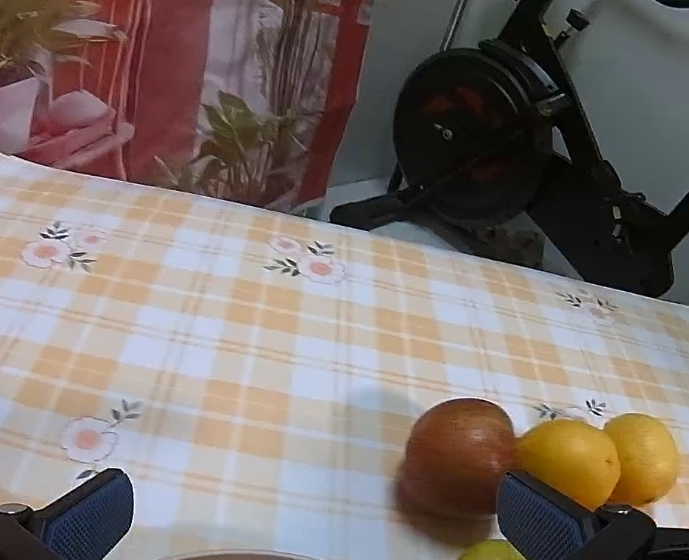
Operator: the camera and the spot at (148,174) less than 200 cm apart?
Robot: yes
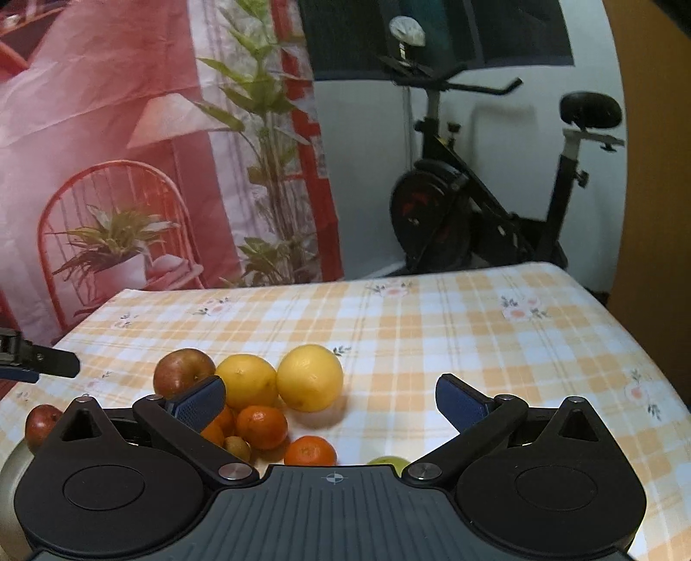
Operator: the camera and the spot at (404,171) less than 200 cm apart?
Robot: yes
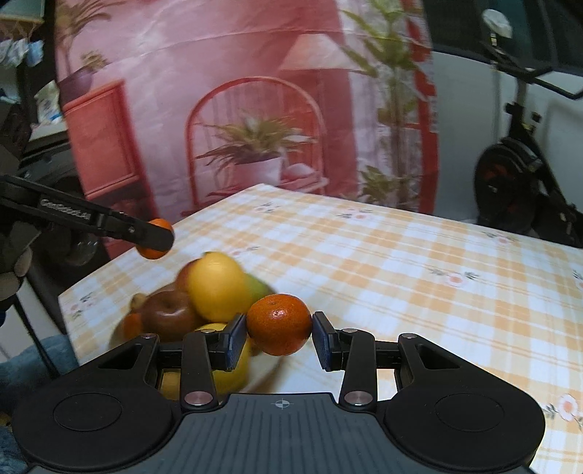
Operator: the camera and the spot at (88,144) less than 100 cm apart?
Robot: yes
